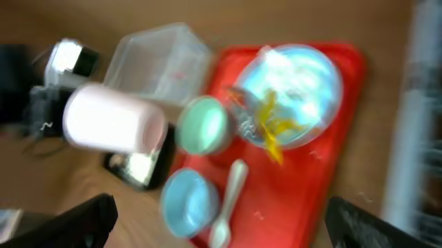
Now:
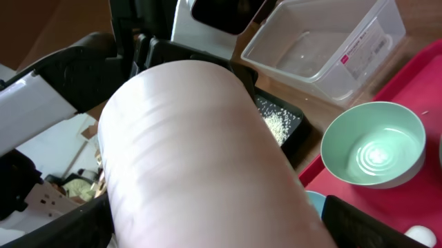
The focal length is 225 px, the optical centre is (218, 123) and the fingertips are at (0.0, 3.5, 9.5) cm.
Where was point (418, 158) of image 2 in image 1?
[226, 123]
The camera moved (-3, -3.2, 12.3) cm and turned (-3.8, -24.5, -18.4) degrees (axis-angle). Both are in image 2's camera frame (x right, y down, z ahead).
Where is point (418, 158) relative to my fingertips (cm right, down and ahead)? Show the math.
Match in image 1: (226, 123)
Lens distortion: small
With the camera's turn undone = (226, 123) rotated by (3.8, 24.5, 18.4) degrees = (331, 127)
Shift in x = 331 - 418 = -87 px
Pixels from centre = 331 - 218 = 113 px
Depth = (focal length * move right - pixels from centre * move ahead) / shift = (225 * (-3) - 113 * 12.3) / (-87) = (-675 - 1389.9) / (-87) = -2064.9 / (-87) = 23.7 cm
Right of the camera: about 21.4 cm
Down from the camera: about 3.7 cm
Offset = (right, down, depth) - fingertips = (21.4, 3.7, 23.7) - (0.0, 3.5, 9.5) = (21.4, 0.2, 14.2) cm
Would the fingertips close on that exact spot? no
